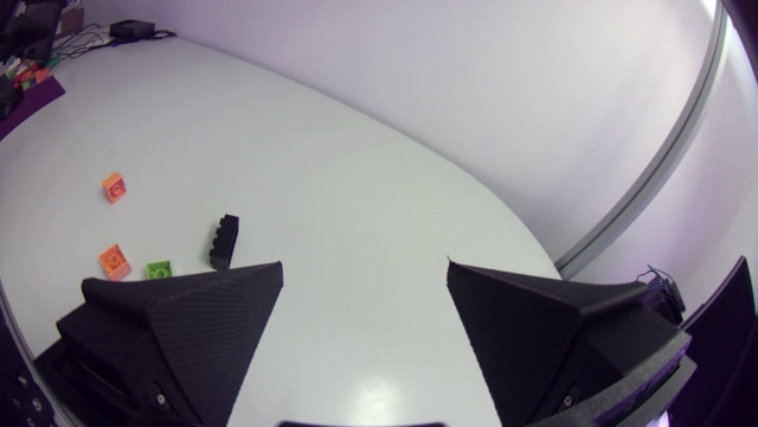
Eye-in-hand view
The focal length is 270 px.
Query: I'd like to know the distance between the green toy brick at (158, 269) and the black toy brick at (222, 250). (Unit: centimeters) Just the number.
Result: 8.1
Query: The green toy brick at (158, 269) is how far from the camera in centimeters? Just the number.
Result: 21.8
